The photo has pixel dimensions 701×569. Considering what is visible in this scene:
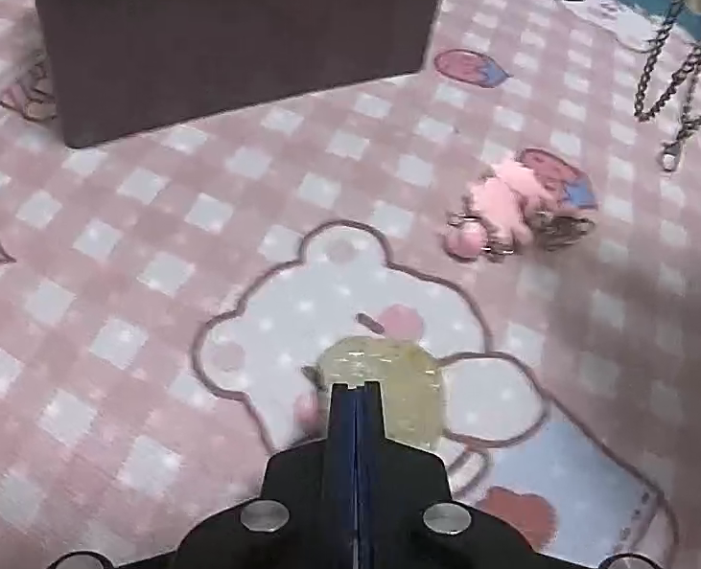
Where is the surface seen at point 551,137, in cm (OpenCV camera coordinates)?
(7.9, -5.7, 21.8)

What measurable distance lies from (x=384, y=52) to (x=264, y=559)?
187mm

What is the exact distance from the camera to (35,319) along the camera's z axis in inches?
5.66

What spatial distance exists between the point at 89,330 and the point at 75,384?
16 mm

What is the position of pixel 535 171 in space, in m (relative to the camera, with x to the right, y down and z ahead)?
(0.067, -0.040, 0.204)

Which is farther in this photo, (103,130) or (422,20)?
(422,20)

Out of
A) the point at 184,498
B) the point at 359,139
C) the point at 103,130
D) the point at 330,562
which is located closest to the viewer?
the point at 330,562

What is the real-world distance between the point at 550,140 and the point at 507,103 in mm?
24

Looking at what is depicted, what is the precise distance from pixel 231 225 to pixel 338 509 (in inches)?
4.06

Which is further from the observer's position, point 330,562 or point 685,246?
point 685,246

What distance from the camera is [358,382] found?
0.482 ft

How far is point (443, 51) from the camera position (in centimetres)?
24.2

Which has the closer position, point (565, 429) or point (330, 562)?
point (330, 562)

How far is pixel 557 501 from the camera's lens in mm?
137

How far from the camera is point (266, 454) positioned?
134 mm

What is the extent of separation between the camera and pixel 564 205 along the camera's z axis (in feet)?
0.644

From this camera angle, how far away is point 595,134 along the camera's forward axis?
225mm

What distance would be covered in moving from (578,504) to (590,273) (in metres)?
0.077

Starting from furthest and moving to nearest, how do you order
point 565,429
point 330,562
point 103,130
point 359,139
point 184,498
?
point 359,139 → point 103,130 → point 565,429 → point 184,498 → point 330,562

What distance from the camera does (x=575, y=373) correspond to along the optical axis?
159 millimetres

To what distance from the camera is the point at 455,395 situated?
15.0 centimetres

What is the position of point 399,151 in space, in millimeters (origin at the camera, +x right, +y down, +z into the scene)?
(17, -45, 200)

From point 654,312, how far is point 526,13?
7.18 inches
